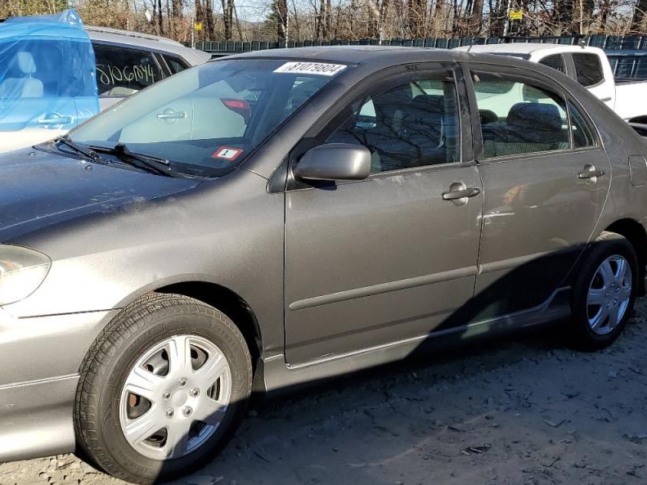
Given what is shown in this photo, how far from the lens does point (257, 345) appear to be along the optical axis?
319 cm

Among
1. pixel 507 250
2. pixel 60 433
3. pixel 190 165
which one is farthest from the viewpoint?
pixel 507 250

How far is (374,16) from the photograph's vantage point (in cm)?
2267

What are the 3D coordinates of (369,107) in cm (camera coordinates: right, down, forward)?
(21, -62, 358)

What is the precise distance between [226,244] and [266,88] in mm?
1051

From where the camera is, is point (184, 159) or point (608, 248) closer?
point (184, 159)

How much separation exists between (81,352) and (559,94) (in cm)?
313

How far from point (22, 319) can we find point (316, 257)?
1.25m

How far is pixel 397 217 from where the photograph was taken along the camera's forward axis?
11.6 feet

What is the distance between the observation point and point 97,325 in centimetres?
268

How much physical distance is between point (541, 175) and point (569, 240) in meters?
0.46

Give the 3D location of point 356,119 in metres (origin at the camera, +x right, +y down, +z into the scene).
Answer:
(0.14, -0.55, 3.50)

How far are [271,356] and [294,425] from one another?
1.76ft

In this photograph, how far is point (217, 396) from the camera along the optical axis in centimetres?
306

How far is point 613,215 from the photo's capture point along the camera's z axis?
15.2 feet

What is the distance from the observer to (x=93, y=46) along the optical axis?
246 inches

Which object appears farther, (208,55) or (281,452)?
(208,55)

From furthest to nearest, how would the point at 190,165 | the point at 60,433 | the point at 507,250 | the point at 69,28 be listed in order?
1. the point at 69,28
2. the point at 507,250
3. the point at 190,165
4. the point at 60,433

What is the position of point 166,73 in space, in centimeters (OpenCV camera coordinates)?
(-137, -147, 660)

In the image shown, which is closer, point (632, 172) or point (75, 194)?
point (75, 194)

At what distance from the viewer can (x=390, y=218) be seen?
349 cm

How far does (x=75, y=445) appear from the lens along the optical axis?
2756 mm

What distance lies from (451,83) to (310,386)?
66.6 inches
